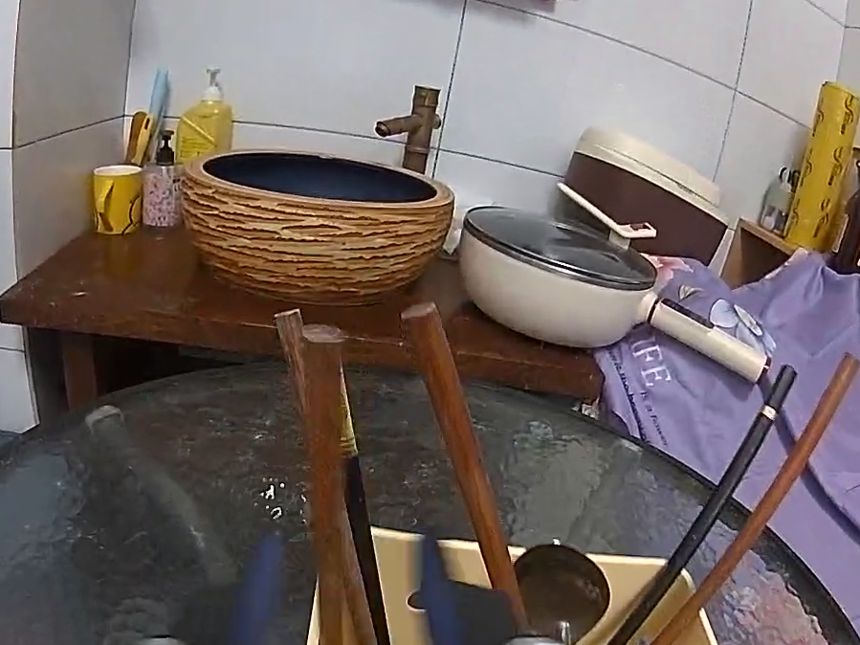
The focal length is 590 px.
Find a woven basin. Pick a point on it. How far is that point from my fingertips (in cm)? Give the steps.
Where the fingertips would meet: at (348, 543), depth ≈ 13.1 cm
Woven basin: at (304, 228), depth ≈ 65.4 cm
Forward = object depth - fingertip depth = 65.4 - 13.1 = 52.3 cm
Right of the fingertips ≈ -5.1 cm
Down from the fingertips ≈ -22.0 cm
Distance = √(forward² + right² + down²) = √(52.3² + (-5.1)² + (-22.0)²) = 57.0 cm
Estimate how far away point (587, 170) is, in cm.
86.3
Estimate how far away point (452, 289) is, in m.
0.870
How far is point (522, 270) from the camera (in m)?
0.683
